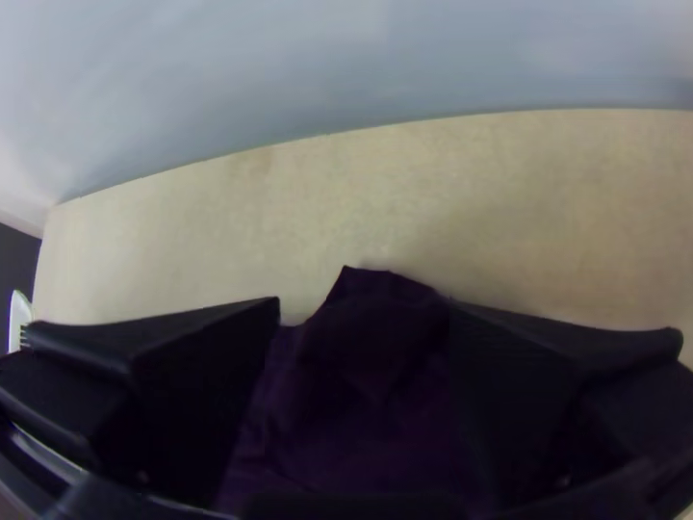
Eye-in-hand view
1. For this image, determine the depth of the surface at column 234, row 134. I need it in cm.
~24.6 centimeters
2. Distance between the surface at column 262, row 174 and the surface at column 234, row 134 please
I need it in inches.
~3.2 inches
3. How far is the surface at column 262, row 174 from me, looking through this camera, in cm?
~19.5 centimeters
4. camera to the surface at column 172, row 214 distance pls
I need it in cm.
~22.7 centimeters
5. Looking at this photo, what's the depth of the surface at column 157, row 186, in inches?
~9.8 inches
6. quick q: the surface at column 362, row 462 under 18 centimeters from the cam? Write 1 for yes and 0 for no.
1
